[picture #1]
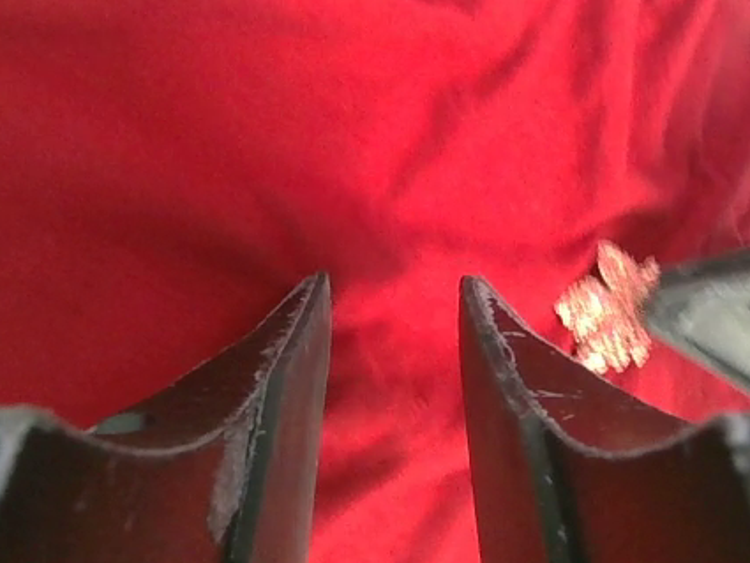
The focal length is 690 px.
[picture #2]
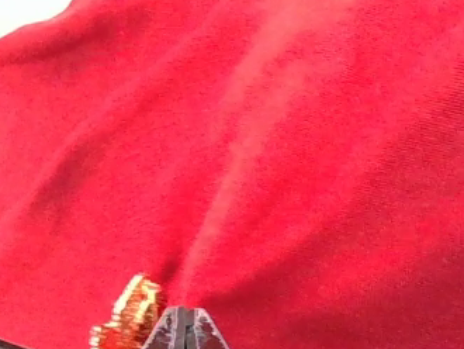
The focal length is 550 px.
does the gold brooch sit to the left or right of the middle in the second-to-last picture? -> right
